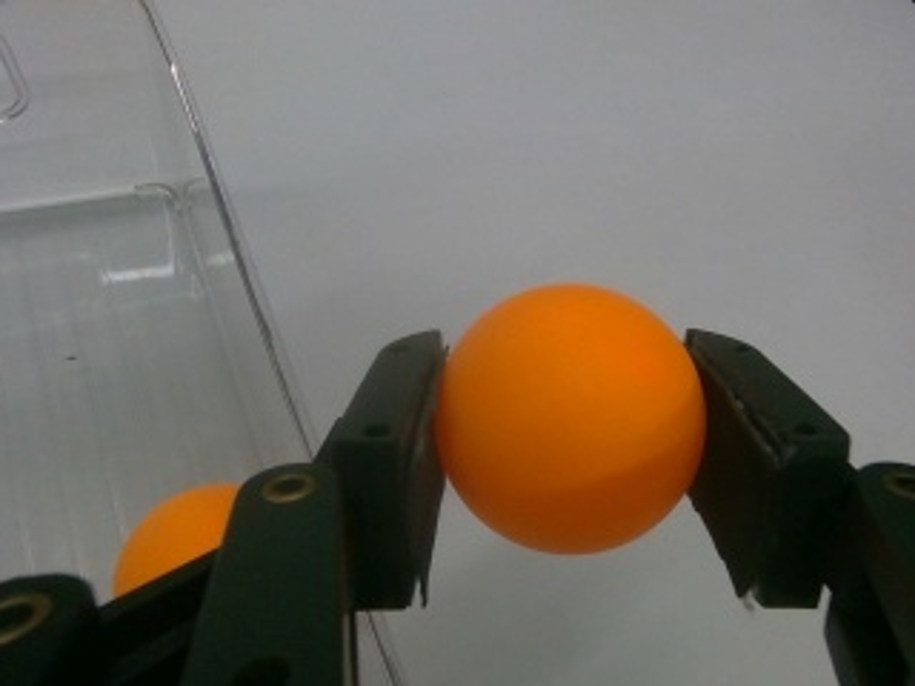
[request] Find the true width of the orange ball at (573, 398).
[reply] 0.036 m
